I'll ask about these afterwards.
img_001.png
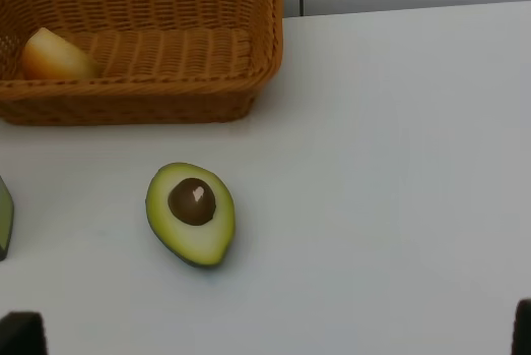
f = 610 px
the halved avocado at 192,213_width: 7.3 centimetres
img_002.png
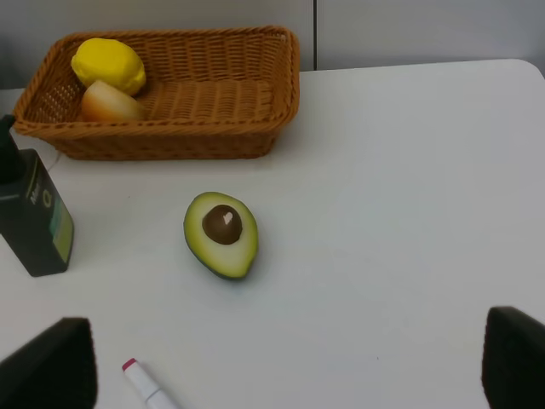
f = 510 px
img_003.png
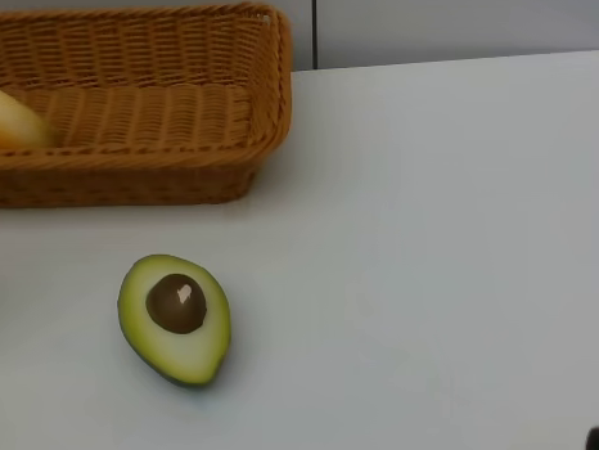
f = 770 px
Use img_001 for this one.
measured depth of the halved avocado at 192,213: 44.0 centimetres
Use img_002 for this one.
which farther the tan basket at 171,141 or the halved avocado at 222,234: The tan basket
